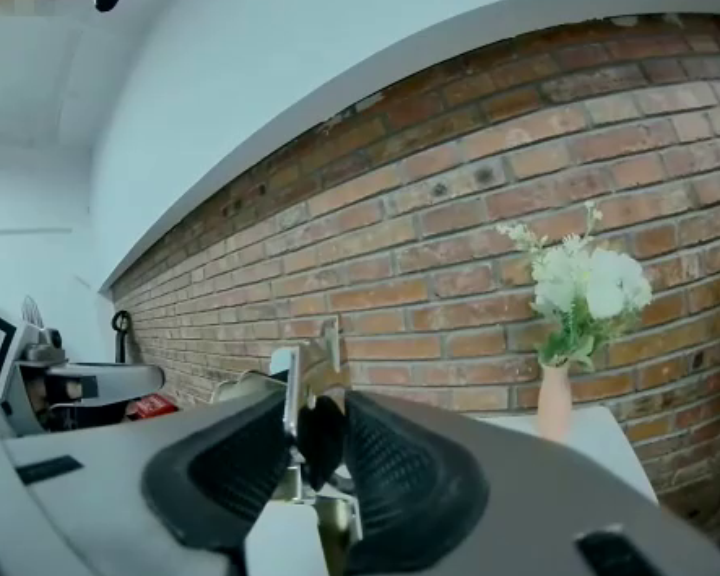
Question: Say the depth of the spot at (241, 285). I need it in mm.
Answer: 718 millimetres

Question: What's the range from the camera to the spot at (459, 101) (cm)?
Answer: 38.7 centimetres

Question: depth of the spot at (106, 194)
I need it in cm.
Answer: 111.0 centimetres

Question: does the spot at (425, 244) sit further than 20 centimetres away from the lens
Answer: yes

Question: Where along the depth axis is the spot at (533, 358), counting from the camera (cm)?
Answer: 40.2 centimetres

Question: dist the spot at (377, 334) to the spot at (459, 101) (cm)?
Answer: 49.6 centimetres

